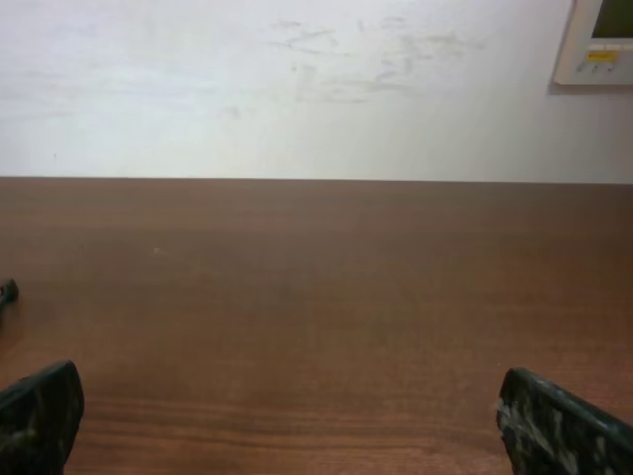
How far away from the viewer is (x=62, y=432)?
3.35 inches

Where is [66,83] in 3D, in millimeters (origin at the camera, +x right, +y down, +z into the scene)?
(-333, -205, 548)

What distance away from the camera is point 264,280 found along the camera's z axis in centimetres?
41.4

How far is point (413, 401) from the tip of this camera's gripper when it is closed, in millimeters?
232

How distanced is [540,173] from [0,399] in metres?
0.687

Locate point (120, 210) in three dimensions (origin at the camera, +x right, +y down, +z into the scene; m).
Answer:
(-0.250, -0.034, 0.531)

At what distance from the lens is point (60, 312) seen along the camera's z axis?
1.190 feet

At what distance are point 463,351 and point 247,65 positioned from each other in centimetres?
42.5

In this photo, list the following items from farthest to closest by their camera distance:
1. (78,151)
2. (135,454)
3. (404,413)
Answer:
(78,151)
(404,413)
(135,454)

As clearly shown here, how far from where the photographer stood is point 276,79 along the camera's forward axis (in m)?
0.557

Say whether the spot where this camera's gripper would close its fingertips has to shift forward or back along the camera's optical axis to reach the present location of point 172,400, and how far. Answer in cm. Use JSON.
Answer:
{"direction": "forward", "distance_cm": 19.7}

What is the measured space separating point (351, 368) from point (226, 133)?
1.283 feet

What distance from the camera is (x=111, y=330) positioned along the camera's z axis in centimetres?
34.6

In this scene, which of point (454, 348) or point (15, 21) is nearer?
point (454, 348)

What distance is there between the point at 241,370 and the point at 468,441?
0.161 meters

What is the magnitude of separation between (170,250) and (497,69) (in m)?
0.463

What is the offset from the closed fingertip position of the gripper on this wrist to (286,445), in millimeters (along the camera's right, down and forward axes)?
(-13, 96, 172)

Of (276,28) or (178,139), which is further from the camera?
(178,139)

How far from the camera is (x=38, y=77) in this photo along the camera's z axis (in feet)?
1.779

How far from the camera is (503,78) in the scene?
56.2 centimetres

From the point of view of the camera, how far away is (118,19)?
513 millimetres

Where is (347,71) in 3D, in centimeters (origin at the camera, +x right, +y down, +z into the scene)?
(4.0, -21.4, 55.4)

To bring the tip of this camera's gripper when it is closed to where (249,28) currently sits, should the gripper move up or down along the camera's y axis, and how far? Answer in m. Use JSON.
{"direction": "up", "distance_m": 0.294}

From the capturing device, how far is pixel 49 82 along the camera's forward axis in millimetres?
547

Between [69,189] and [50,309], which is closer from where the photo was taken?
[50,309]

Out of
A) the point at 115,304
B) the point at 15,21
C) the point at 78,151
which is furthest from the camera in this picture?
the point at 78,151

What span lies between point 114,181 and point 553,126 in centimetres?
62.1
